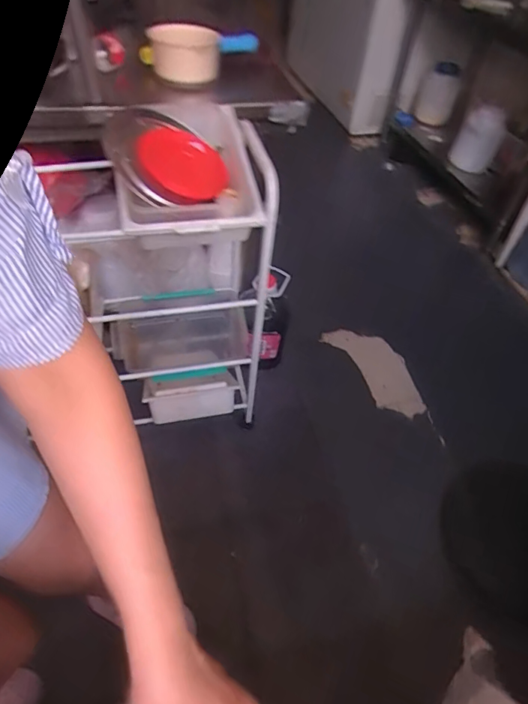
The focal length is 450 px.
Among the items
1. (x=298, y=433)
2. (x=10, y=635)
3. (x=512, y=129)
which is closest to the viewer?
(x=10, y=635)

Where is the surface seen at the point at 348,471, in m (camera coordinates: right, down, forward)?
(0.239, 0.338, 1.271)

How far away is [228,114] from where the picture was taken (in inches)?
33.23

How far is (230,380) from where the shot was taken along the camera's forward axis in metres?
1.12

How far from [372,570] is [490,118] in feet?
4.64

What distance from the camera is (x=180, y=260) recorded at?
3.744ft

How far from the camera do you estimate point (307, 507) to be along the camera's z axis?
1.16 metres

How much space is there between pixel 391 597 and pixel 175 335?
874 mm

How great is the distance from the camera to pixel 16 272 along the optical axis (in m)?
0.29

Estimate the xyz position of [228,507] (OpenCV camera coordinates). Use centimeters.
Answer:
(-8.7, 38.2, 110.2)

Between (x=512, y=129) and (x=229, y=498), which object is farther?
(x=512, y=129)

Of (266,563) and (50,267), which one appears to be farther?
(266,563)

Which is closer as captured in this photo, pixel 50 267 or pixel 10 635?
pixel 50 267

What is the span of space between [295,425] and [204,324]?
1.300 feet

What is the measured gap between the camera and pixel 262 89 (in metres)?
1.09

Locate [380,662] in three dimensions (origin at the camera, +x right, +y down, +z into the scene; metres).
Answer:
(0.242, 0.643, 0.932)

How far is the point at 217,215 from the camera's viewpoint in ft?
2.46

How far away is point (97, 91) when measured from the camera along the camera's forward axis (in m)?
0.86

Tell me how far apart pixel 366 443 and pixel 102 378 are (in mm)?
1117

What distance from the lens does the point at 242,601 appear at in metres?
0.98

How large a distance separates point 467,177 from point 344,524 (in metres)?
1.43

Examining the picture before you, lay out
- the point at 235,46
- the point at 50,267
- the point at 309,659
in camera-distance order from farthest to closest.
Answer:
1. the point at 235,46
2. the point at 309,659
3. the point at 50,267

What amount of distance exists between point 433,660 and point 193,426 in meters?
0.73
